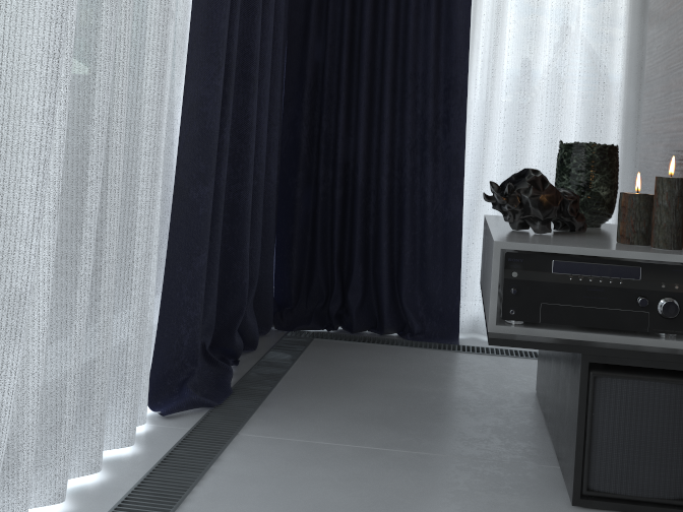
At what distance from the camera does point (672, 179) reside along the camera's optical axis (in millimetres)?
1855

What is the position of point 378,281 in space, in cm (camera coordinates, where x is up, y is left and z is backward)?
(-9, -13, -328)

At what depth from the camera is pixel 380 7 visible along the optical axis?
3246 mm

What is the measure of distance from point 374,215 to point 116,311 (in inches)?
61.2

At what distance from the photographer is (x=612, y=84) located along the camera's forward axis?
3.21 m

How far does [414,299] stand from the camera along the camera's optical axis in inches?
131

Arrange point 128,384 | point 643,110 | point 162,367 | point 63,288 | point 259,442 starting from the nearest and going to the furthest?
point 63,288, point 128,384, point 259,442, point 162,367, point 643,110

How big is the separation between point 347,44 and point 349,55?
5cm

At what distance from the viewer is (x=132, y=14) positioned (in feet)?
5.77

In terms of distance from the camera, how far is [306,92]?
3238 mm

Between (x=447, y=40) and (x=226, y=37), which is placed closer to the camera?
(x=226, y=37)

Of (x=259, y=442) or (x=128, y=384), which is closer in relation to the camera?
(x=128, y=384)

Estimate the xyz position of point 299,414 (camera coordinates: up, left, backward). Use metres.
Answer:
(-0.39, 0.10, -2.31)

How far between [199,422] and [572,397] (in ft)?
2.87

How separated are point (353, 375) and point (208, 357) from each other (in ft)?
1.44

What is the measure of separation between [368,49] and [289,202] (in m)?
0.63

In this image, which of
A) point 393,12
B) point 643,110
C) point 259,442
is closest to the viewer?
point 259,442

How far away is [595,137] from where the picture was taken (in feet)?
10.5

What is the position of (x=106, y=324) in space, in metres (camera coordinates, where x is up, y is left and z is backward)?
(-0.13, 0.46, -1.79)

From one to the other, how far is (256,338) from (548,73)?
143 centimetres

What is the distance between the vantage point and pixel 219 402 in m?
2.35

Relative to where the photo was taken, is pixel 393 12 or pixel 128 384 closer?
pixel 128 384

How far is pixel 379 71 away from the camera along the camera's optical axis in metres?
3.27
